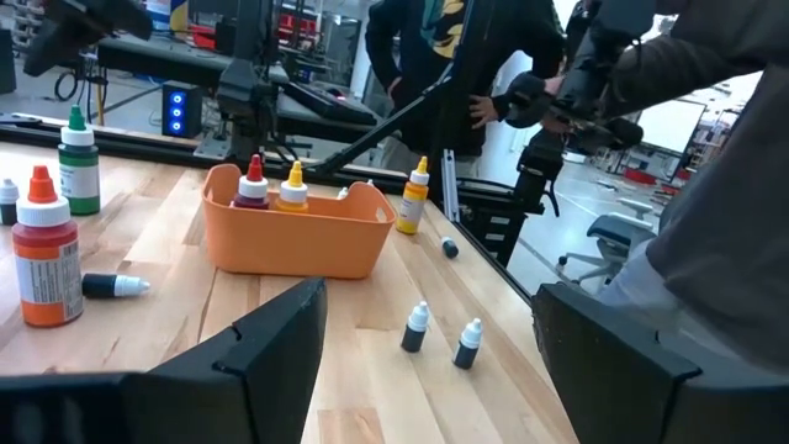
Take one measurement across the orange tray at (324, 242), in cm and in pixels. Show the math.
Real size ≈ 19.0 cm
Edges: (203, 214), (385, 240)
Apparent size = √((385 - 203)² + (240 - 214)²) = 184 px
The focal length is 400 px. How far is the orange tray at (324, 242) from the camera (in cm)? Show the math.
Distance = focal length × real size / apparent size = 400 × 19.0 / 184 = 41.3 cm
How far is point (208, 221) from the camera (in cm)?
40.2
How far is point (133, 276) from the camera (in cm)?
38.8
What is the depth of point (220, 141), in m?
0.775
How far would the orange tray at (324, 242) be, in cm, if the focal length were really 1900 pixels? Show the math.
Distance = focal length × real size / apparent size = 1900 × 19.0 / 184 = 196.2 cm
